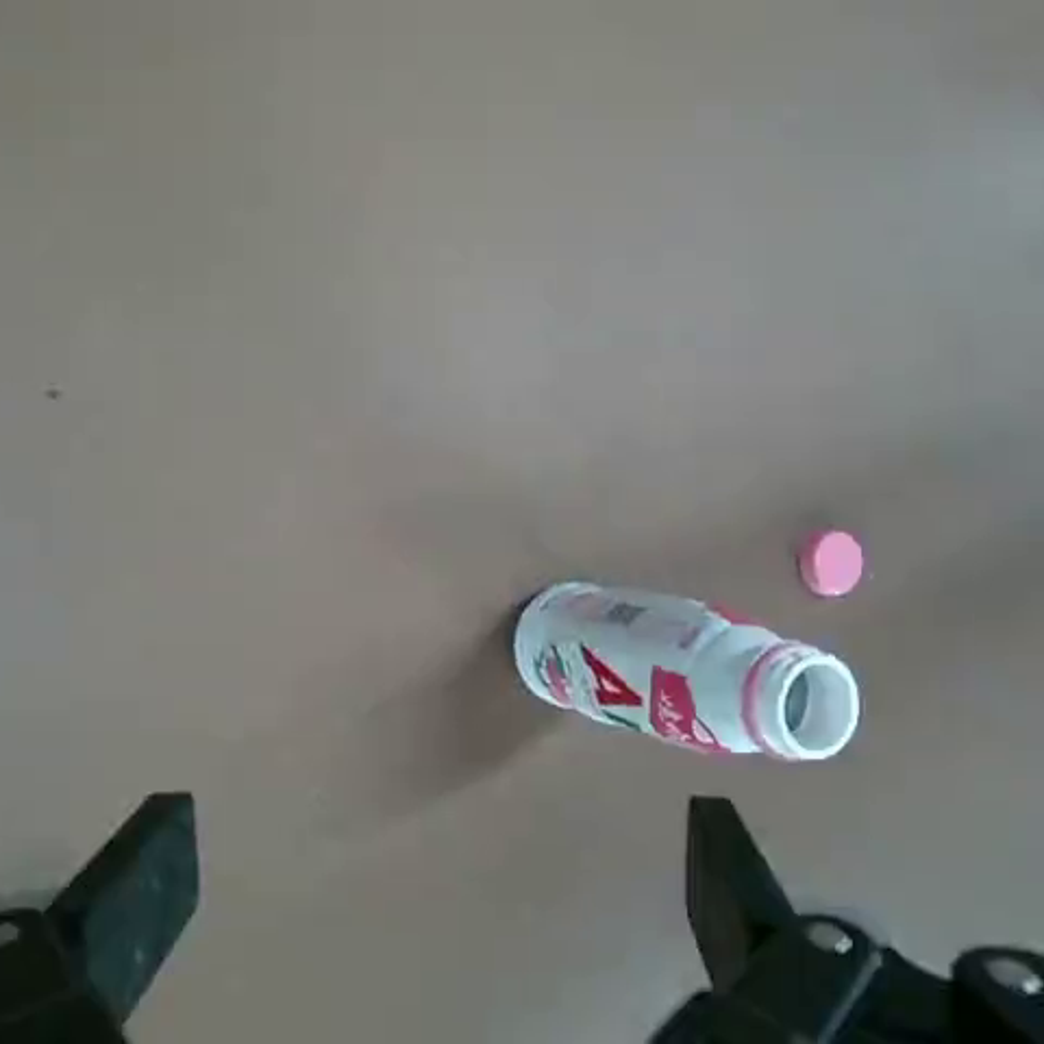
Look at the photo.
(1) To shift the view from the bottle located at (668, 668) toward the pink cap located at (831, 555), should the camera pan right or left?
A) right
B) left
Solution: A
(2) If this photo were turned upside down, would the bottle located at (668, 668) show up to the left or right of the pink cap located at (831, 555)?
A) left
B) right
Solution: B
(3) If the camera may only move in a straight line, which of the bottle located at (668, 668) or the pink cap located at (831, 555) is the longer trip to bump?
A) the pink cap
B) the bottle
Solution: A
